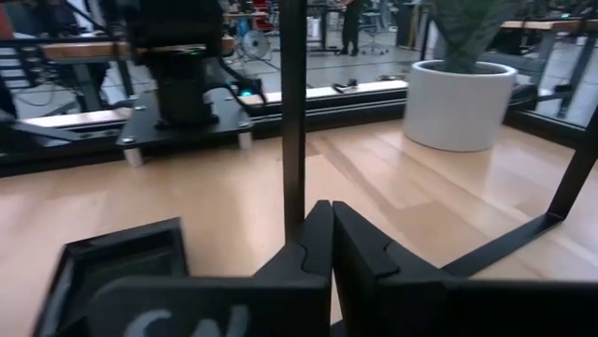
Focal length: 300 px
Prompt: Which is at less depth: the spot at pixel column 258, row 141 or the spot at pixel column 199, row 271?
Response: The spot at pixel column 199, row 271.

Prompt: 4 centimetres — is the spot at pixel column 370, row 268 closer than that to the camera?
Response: No.

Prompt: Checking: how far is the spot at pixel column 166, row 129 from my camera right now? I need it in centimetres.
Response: Approx. 31.5 centimetres.

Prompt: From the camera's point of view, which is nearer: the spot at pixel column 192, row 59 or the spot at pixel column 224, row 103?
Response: The spot at pixel column 192, row 59.

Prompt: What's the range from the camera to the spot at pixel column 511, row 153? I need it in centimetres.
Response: Approx. 31.0 centimetres.

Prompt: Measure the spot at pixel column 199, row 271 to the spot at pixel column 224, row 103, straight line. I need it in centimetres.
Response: Approx. 26.0 centimetres.

